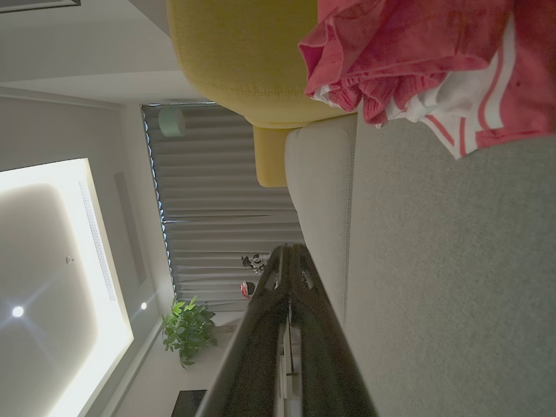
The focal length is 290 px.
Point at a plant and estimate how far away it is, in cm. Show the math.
Location: (187, 323)
Opposite edges: (165, 345), (209, 311)
Size in pixels = √((209 - 165)² + (345 - 311)²) = 56 px
Actual size ≈ 69.8 cm
Depth = focal length × actual size / size in pixels = 290 × 69.8 / 56 = 361.5 cm
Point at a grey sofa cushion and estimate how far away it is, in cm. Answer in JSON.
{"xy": [329, 216], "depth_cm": 71.3}
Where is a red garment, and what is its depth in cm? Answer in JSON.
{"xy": [386, 48], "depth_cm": 13.7}
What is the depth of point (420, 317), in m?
0.222
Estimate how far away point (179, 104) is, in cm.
351.3
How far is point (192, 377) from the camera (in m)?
3.300
